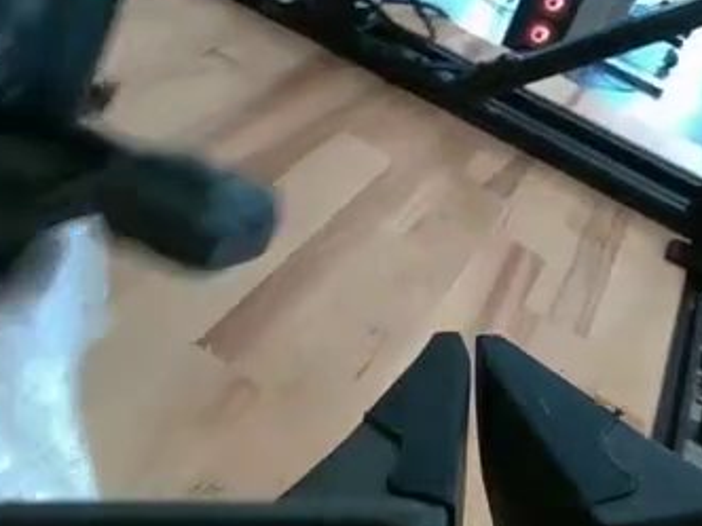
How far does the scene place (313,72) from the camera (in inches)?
22.19

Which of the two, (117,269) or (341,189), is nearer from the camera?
(117,269)

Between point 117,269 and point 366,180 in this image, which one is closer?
point 117,269

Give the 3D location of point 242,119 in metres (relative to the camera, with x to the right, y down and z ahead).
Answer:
(-0.076, -0.102, 0.492)

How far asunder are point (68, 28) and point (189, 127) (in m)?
0.293

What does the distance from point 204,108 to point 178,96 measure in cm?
2.0

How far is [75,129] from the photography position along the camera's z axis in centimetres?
19.4

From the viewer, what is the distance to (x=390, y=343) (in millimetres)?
375

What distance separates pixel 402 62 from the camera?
577mm

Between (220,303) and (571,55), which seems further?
(571,55)

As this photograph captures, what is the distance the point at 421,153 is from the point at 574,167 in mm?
129

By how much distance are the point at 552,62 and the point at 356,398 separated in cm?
31.9

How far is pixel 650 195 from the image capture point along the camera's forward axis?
0.522 metres

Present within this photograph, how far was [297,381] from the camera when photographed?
0.344 meters

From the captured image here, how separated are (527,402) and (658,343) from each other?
39.4 cm

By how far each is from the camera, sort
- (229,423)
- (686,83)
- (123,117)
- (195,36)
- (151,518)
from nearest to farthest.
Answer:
(151,518) → (229,423) → (123,117) → (195,36) → (686,83)

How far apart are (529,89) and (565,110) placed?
0.041 metres

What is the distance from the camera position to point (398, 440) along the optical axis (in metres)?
0.069

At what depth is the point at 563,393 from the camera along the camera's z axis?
0.264 feet

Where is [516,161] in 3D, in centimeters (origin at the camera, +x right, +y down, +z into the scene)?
(13.4, -8.2, 54.0)

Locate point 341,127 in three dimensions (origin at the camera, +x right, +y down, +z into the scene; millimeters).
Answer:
(-6, -102, 515)

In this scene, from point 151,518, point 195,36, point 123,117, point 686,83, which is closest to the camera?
point 151,518

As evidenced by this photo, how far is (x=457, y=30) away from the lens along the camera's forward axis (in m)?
0.677
